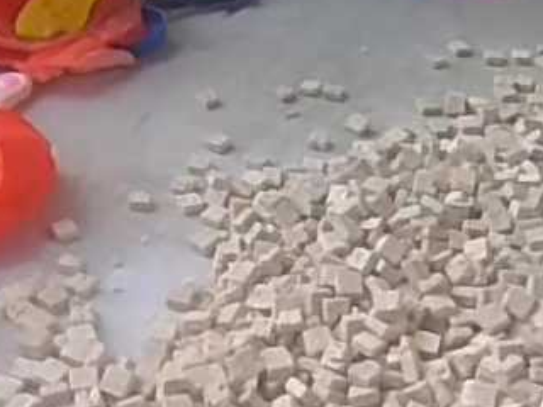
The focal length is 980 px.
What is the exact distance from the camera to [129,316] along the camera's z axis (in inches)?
23.67

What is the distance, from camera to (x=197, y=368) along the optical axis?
551 mm

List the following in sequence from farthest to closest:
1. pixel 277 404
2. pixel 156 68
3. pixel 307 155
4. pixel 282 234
pixel 156 68, pixel 307 155, pixel 282 234, pixel 277 404

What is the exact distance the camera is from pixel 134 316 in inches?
23.65

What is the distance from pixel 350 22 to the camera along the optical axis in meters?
0.93

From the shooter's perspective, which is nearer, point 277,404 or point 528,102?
point 277,404

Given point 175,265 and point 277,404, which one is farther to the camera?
point 175,265

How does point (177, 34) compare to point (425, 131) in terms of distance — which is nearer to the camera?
point (425, 131)

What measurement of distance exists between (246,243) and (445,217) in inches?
5.05

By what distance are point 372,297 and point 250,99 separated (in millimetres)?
288

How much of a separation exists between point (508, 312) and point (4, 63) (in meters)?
0.49

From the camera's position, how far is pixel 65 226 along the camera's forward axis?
2.175 ft

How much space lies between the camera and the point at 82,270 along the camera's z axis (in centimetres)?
63.3

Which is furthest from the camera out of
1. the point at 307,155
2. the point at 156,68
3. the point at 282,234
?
the point at 156,68

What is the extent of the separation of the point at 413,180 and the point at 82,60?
0.32m

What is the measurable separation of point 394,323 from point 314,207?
0.398 ft

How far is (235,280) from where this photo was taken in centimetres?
61.9

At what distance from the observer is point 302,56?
0.87 metres

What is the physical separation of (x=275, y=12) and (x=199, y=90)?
16.7 centimetres

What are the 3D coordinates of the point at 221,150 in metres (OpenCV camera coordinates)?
(-0.038, -0.041, 0.745)

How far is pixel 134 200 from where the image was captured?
0.69 meters

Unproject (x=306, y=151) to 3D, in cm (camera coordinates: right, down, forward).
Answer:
(2.6, -4.0, 74.9)

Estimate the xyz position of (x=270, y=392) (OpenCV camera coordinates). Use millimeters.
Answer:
(-1, 102, 538)
